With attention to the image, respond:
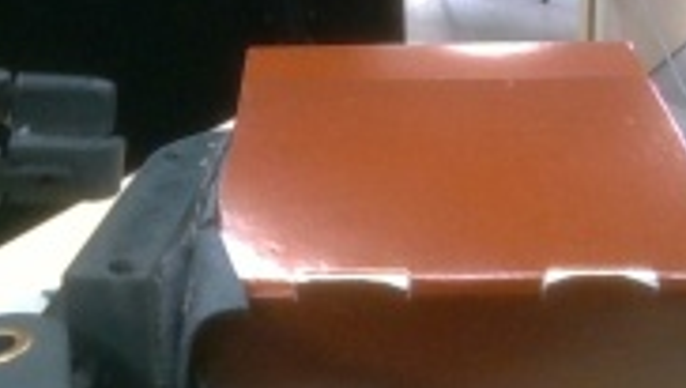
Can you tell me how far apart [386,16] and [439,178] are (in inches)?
59.02

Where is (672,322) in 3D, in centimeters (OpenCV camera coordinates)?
(3.1, 1.2, 7.6)

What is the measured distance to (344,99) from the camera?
100 millimetres

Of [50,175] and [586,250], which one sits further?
[50,175]

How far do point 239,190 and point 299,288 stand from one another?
0.051 ft

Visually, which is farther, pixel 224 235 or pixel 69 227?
pixel 69 227

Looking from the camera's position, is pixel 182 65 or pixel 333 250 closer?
pixel 333 250

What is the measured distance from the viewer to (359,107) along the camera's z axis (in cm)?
9.8

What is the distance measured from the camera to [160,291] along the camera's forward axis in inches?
2.81

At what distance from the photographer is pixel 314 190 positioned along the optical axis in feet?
0.278

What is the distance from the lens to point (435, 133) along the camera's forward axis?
9.2 cm

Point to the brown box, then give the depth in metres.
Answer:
(480, 303), 0.075 metres

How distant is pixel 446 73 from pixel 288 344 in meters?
0.049

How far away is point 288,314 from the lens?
75 millimetres

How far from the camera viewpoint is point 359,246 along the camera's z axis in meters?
0.077

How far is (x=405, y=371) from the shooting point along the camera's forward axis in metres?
0.079

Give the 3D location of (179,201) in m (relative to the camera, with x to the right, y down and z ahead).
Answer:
(-0.016, 0.001, 0.084)
